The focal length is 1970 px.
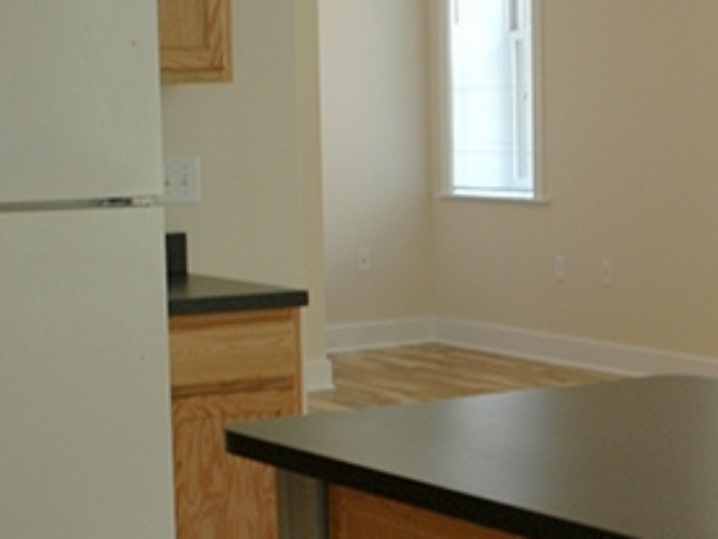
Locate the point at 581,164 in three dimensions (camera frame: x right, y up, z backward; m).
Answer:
(1.04, 0.49, -9.24)

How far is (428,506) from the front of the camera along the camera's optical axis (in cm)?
244

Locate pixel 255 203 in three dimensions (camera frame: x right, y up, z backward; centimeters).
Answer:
(-25, 16, -478)

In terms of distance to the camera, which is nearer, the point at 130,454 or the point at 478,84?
the point at 130,454

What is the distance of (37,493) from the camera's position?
3.78 m

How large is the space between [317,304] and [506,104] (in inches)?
64.5

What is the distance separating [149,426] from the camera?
388 cm

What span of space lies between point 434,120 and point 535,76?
2.75 feet

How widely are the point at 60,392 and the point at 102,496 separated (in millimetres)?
229

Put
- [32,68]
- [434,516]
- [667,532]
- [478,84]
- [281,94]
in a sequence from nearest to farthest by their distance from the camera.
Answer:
1. [667,532]
2. [434,516]
3. [32,68]
4. [281,94]
5. [478,84]

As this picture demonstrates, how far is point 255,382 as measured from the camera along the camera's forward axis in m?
4.22

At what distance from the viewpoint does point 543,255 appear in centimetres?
953

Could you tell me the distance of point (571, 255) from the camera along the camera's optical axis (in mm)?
9335

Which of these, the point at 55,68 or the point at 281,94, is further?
the point at 281,94

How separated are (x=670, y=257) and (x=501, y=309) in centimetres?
138

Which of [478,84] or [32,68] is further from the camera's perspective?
[478,84]

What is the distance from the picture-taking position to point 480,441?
269 cm

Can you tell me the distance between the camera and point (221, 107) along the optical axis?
15.5 ft

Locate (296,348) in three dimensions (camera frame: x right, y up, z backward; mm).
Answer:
(-134, -170, -4245)

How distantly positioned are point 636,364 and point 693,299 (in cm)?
50

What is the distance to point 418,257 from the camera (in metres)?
10.3

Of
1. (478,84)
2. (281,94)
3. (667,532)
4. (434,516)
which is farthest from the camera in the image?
(478,84)

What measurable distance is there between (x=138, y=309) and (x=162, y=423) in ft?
0.77
